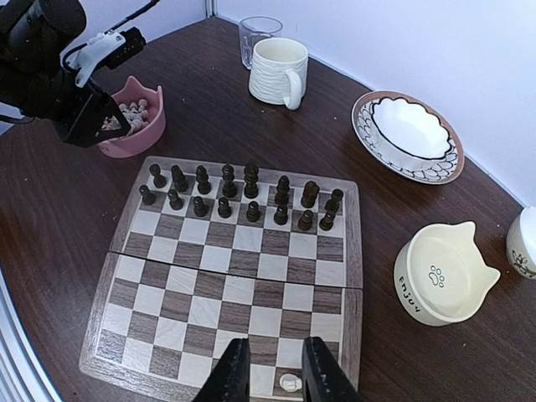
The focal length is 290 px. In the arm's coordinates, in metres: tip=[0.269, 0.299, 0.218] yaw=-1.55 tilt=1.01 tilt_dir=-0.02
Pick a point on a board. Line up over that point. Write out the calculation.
Board: at (188, 284)
Where the gripper would land: (264, 362)
Error right in the image ~ -0.078 m
Error up in the image ~ 0.077 m
Image right, in the arm's axes = (cos(yaw), sin(yaw)) = (cos(-1.55), sin(-1.55)) = (0.021, -1.000)
Image up, in the arm's axes = (-sin(yaw), cos(yaw)) = (1.000, 0.021)
Move = error right * image right + error up * image up = -0.078 * (0.021, -1.000) + 0.077 * (1.000, 0.021) = (0.075, 0.080) m
New position = tip + move = (0.269, 0.299) + (0.075, 0.080) = (0.344, 0.379) m
Distance to move = sqrt(0.075**2 + 0.080**2) = 0.110 m
Already lined up (within 0.02 m)? 0.110 >= 0.02, so no
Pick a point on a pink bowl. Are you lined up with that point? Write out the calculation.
Pink bowl: at (126, 146)
Where the gripper would land: (264, 362)
Error right in the image ~ -0.204 m
Error up in the image ~ 0.267 m
Image right, in the arm's axes = (cos(yaw), sin(yaw)) = (cos(-1.55), sin(-1.55)) = (0.021, -1.000)
Image up, in the arm's axes = (-sin(yaw), cos(yaw)) = (1.000, 0.021)
Move = error right * image right + error up * image up = -0.204 * (0.021, -1.000) + 0.267 * (1.000, 0.021) = (0.263, 0.210) m
New position = tip + move = (0.269, 0.299) + (0.263, 0.210) = (0.532, 0.509) m
Distance to move = sqrt(0.263**2 + 0.210**2) = 0.337 m
Lined up (within 0.02 m)? 0.337 >= 0.02, so no
